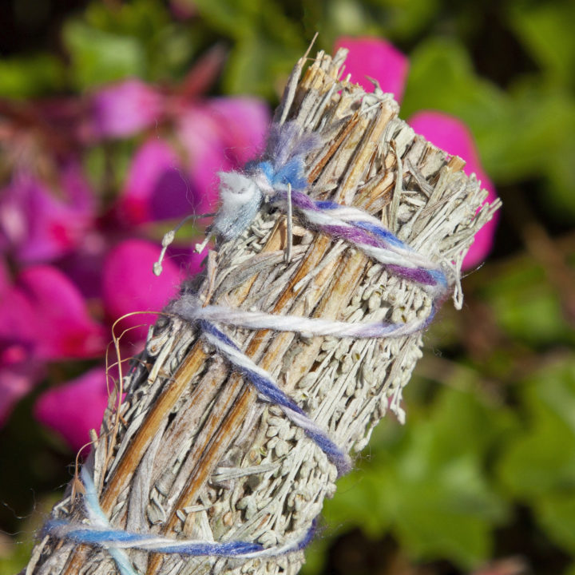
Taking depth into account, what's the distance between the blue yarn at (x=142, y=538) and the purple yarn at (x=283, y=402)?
About 28 mm.

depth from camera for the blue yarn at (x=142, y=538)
About 148 mm.

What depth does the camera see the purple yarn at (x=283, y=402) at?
About 145 mm.

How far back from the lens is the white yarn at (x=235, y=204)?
About 146 mm.

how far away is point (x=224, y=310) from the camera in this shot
About 145 mm.

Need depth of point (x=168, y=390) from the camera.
About 148 mm.

